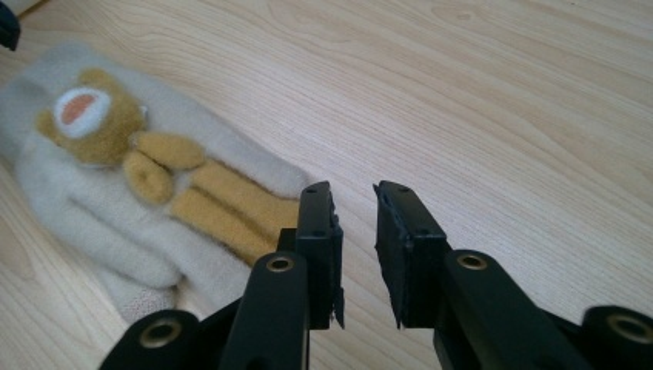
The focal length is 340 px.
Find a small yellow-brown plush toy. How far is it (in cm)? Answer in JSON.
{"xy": [94, 122], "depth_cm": 14.3}
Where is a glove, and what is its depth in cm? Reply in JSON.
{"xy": [153, 242], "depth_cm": 15.5}
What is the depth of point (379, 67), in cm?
22.5
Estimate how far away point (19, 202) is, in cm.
19.7
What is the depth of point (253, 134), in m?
0.207
